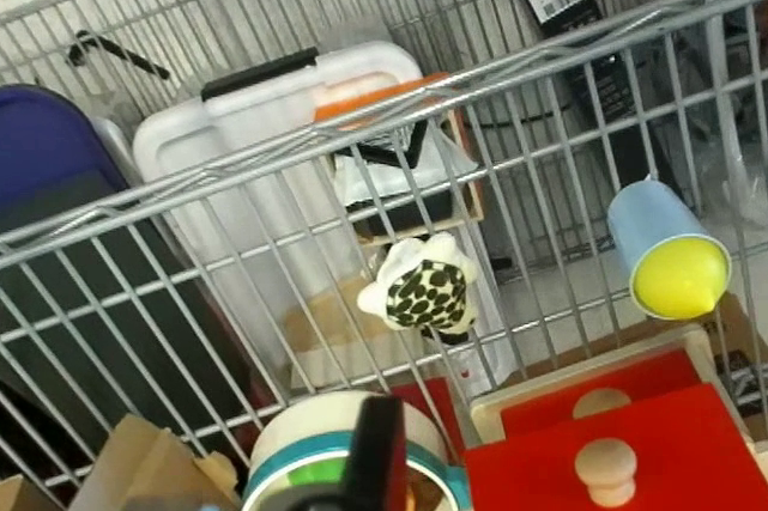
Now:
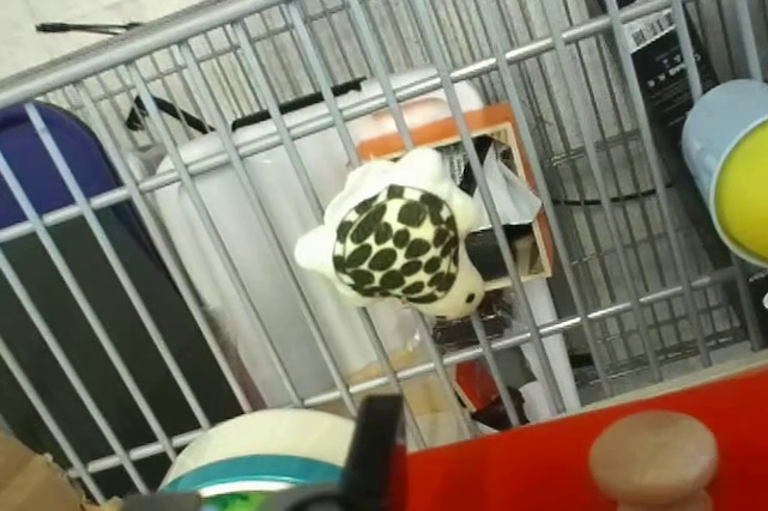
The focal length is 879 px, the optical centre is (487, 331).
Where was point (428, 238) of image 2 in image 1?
[448, 292]
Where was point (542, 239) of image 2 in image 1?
[475, 192]
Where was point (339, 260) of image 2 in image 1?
[390, 308]
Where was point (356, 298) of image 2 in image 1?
[396, 325]
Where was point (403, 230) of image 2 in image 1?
[433, 289]
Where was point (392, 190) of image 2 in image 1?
[425, 264]
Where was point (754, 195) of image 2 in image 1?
[657, 288]
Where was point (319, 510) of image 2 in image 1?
on the gripper
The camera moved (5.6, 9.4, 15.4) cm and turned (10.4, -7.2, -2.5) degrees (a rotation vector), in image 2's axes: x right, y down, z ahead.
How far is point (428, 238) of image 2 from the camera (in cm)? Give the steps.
Same point in image 1: (448, 292)
Lens distortion: small
With the camera's turn undone = (448, 292) rotated by (-10.4, 7.2, 2.5) degrees = (557, 453)
Shift in y = 453 − 238 = 215 px
Pixels from centre = 453 − 331 = 122 px
Depth = (focal length × move down − pixels from centre × move ahead) ÷ shift = (879 × 9.4 − 122 × 15.4) ÷ 215 = (8262.6 − 1878.8) ÷ 215 = 6383.8 ÷ 215 = 29.7 cm
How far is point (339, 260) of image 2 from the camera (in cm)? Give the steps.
Same point in image 1: (390, 308)
Lens distortion: small
With the camera's turn undone = (390, 308) rotated by (-10.4, 7.2, 2.5) degrees = (498, 467)
Shift in y = 467 − 260 = 207 px
Pixels from centre = 467 − 331 = 136 px
Depth = (focal length × move down − pixels from centre × move ahead) ÷ shift = (879 × 9.4 − 136 × 15.4) ÷ 207 = (8262.6 − 2094.4) ÷ 207 = 6168.2 ÷ 207 = 29.8 cm
